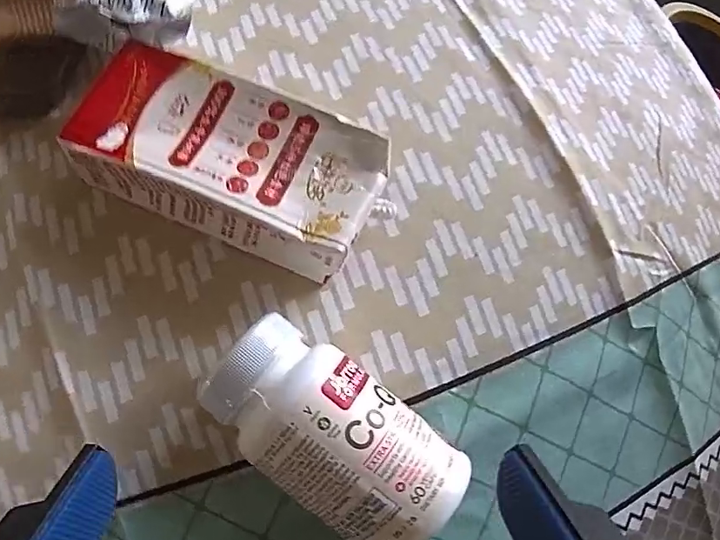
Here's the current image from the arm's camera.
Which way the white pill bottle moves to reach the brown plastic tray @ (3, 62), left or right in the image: left.
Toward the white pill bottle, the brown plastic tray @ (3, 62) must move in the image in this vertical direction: down.
